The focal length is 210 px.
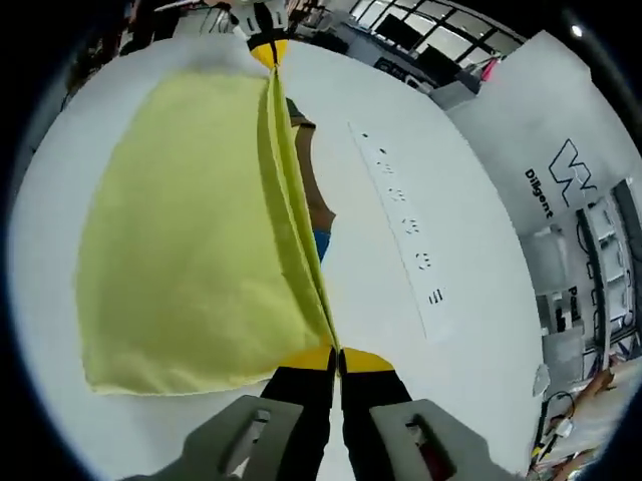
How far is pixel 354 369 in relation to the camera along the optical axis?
3.24 inches

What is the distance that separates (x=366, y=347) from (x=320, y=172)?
0.160 metres

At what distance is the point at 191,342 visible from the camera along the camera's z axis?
0.293 feet

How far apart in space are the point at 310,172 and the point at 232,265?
0.364ft

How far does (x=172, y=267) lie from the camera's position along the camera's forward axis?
0.333 feet

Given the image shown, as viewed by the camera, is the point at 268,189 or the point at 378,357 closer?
the point at 378,357

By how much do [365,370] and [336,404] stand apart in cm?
7.1

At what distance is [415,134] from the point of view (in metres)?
0.353

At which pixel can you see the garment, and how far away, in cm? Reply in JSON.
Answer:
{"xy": [181, 231], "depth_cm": 11.2}

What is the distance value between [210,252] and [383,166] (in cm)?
22.0

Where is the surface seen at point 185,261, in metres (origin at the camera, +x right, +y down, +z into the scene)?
(-0.090, 0.006, 0.106)

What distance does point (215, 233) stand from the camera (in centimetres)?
12.1

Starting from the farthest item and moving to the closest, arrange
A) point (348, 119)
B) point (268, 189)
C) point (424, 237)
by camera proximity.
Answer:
1. point (348, 119)
2. point (424, 237)
3. point (268, 189)

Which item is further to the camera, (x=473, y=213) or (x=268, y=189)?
(x=473, y=213)

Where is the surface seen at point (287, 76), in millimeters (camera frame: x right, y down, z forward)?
(-75, -284, 251)

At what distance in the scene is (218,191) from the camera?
0.134 metres

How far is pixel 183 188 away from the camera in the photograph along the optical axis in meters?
0.122

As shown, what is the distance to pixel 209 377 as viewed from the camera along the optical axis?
87mm
